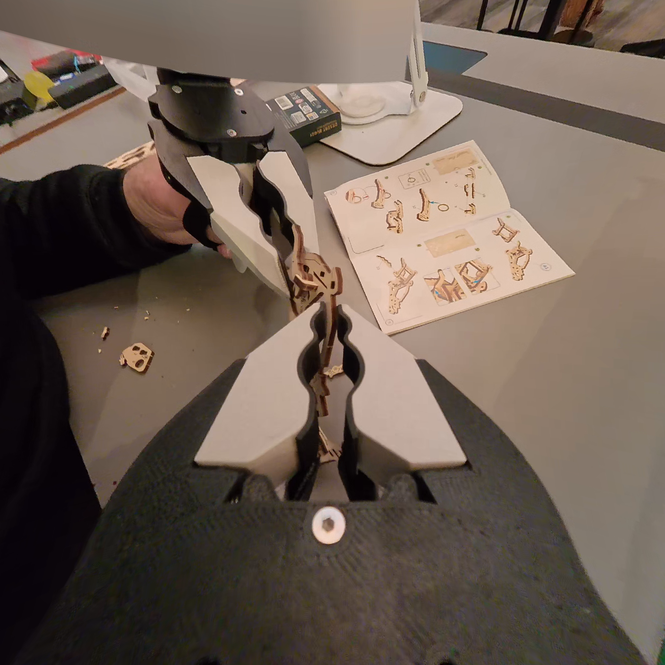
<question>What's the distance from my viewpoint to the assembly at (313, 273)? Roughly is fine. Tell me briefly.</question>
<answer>About 15 cm from the camera.</answer>
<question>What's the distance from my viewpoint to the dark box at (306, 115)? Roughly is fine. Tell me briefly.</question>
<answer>About 35 cm from the camera.</answer>
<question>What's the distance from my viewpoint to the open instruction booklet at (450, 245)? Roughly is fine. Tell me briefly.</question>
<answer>About 26 cm from the camera.</answer>
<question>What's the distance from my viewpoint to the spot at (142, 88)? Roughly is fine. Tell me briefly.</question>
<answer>About 43 cm from the camera.</answer>
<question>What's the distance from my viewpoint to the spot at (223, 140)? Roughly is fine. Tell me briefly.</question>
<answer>About 18 cm from the camera.</answer>
